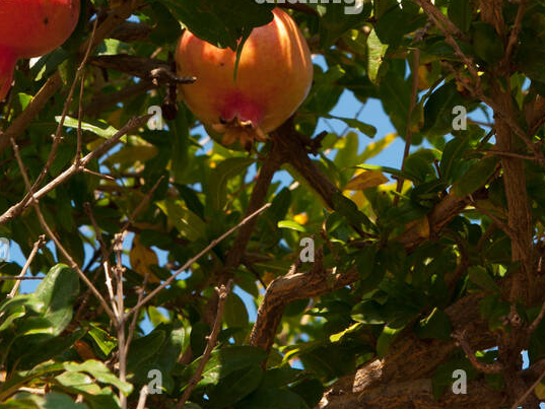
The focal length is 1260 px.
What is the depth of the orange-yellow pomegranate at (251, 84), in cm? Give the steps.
Edges: (176, 68), (312, 68)
Real span ~ 24.5 cm
Span in the image = 312 - 176 = 136 px
Depth = focal length * real span / span in the image = 1260 * 24.5 / 136 = 227.0 cm
